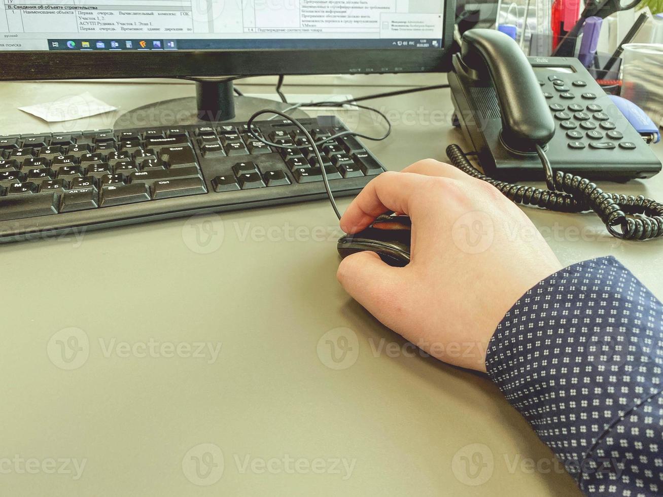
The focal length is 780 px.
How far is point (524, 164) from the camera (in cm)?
79.5
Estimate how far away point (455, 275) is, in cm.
60.9
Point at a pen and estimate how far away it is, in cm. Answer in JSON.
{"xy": [626, 41], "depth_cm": 107.8}
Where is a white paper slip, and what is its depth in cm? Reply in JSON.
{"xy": [69, 108], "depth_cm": 94.5}
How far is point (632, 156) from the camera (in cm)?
80.3
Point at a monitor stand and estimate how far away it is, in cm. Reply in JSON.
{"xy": [203, 108], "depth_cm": 89.5}
